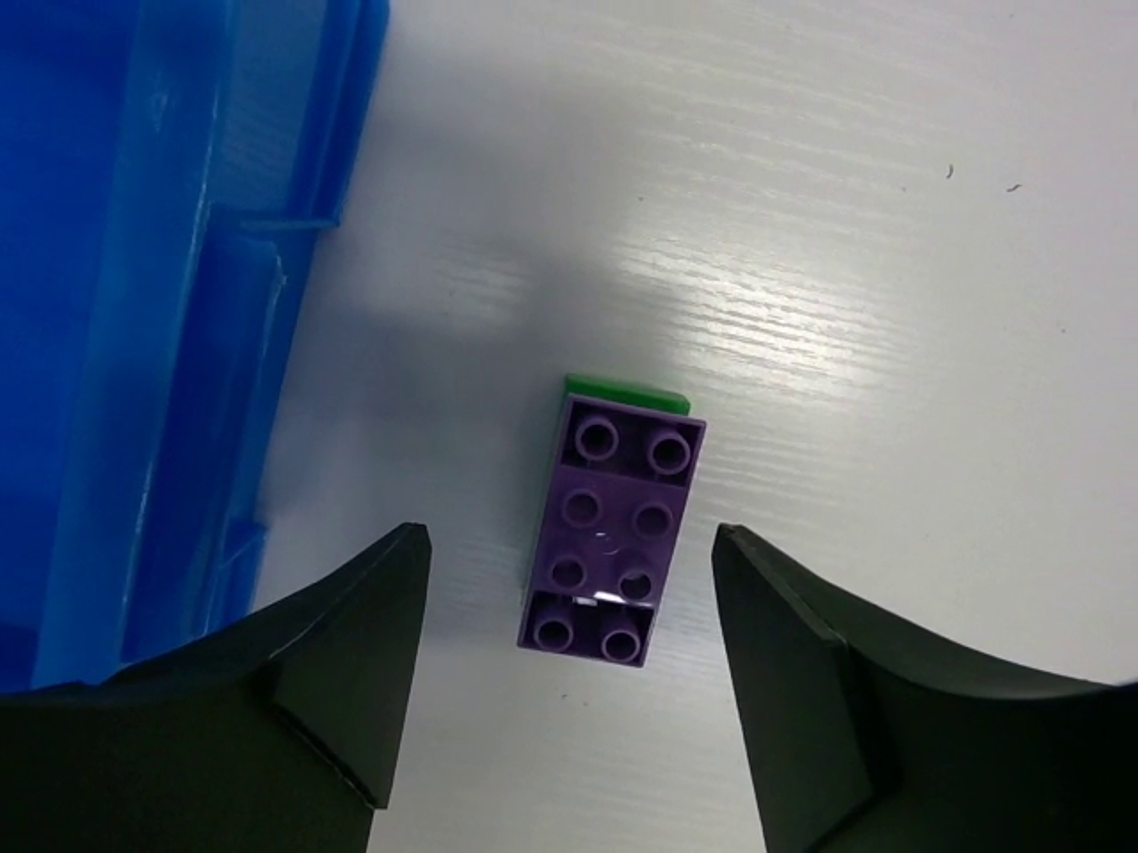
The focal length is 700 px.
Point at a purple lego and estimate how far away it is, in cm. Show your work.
Position in the image: (626, 457)
Endpoints: (586, 656), (636, 407)
Apparent span = sqrt((636 - 586)^2 + (656 - 407)^2) = 254 px
Actual span ≈ 6.1 cm
Depth = focal length * actual span / apparent span = 700 * 6.1 / 254 = 16.8 cm
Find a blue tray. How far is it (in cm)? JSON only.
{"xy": [180, 134], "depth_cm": 8.6}
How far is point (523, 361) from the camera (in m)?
0.18
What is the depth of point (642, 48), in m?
0.16
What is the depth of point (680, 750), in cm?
20.9
